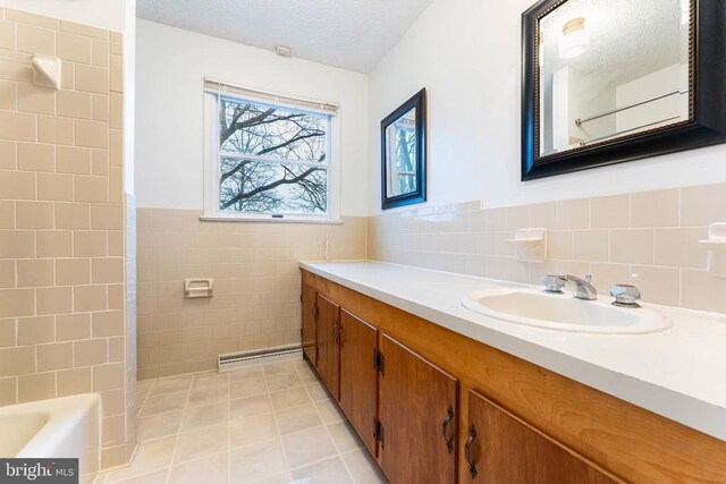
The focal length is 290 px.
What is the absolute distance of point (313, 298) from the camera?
2117mm

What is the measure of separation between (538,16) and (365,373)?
1706 millimetres

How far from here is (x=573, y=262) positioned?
1105 millimetres

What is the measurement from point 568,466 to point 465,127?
1.53 m

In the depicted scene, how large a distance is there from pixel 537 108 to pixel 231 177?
2139mm

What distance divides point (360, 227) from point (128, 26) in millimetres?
1961

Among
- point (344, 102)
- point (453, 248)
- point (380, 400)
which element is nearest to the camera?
point (380, 400)

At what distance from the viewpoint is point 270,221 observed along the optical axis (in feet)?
7.97

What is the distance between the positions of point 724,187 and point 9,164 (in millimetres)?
2458

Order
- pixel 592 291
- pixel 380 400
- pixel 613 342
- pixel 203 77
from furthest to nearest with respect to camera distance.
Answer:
pixel 203 77
pixel 380 400
pixel 592 291
pixel 613 342

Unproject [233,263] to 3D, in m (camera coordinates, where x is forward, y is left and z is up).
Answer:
(2.33, 1.03, -0.17)

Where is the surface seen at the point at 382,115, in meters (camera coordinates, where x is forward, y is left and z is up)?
(2.51, -0.17, 1.09)

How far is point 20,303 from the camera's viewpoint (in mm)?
1217

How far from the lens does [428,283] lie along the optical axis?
1340 millimetres

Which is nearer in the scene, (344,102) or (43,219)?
(43,219)

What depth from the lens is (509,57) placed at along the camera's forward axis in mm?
1376

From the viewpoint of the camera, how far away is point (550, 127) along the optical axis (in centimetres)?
121

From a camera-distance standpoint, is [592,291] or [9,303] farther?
[9,303]

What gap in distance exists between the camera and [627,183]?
97 cm

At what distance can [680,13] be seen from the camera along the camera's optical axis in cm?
87

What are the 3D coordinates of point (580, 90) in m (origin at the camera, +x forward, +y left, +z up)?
(1.12, -0.83, 0.58)

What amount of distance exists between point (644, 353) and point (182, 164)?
2.61 m
